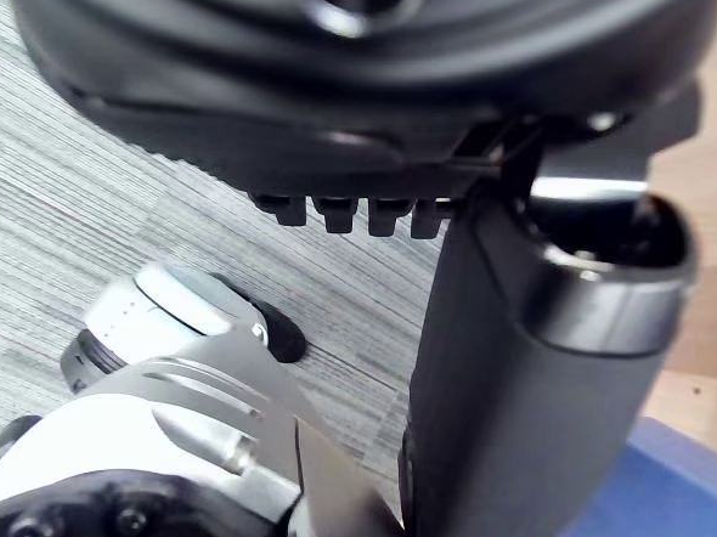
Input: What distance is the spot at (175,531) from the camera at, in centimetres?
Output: 6.1 centimetres
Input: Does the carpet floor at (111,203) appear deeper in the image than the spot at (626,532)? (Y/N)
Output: Y
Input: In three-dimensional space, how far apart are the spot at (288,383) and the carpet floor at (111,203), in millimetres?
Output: 515 millimetres
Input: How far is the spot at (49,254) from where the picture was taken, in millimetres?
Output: 508 millimetres
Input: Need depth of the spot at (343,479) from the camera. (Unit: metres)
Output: 0.088 metres
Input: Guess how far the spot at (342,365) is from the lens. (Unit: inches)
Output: 24.1 inches
